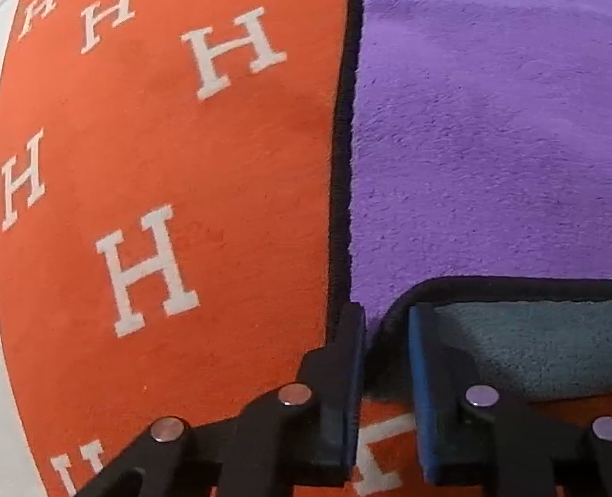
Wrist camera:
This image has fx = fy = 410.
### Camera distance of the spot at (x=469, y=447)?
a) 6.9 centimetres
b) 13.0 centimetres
a)

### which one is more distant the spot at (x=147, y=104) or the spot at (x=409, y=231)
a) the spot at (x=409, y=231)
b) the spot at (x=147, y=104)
b)

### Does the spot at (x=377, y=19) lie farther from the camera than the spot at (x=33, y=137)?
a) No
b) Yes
a)

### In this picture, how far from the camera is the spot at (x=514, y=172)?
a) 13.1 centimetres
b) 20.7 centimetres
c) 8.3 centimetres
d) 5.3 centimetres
a)

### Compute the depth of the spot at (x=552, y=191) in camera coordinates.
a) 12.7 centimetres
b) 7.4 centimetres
a)

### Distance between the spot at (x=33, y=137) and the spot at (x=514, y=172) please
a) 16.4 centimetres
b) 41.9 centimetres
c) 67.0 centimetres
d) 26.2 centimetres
d)

